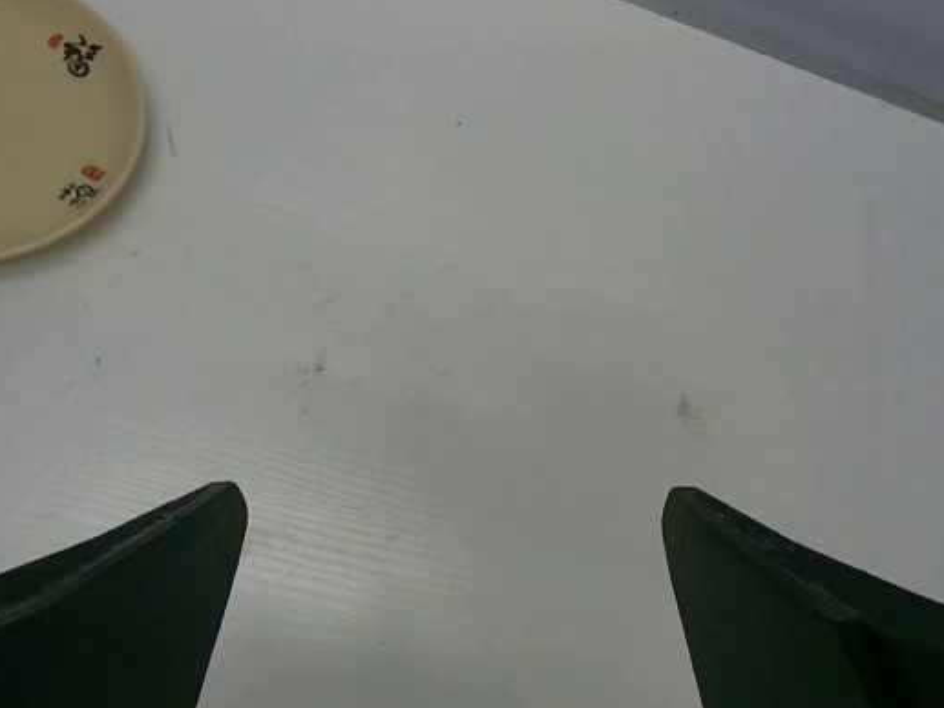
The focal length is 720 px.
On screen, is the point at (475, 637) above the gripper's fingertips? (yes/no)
No.
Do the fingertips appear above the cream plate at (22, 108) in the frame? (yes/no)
No.
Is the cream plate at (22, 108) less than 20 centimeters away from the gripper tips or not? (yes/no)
No.
